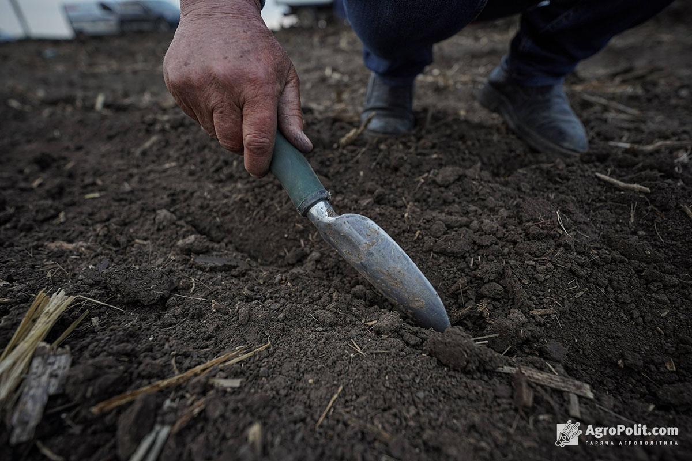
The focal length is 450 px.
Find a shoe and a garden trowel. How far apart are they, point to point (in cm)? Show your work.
Shoe: pixel (535, 114), depth: about 65.2 cm
Garden trowel: pixel (358, 241), depth: about 42.7 cm
Difference in the image plane: about 31.8 cm
Depth difference = 65.2 - 42.7 = 22.5 cm
Total distance = sqrt(difference in the image plane^2 + depth difference^2) = sqrt(31.8^2 + 22.5^2) = 39.0 cm
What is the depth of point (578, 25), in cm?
58.2
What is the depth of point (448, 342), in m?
0.386
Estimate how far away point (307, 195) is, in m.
0.435
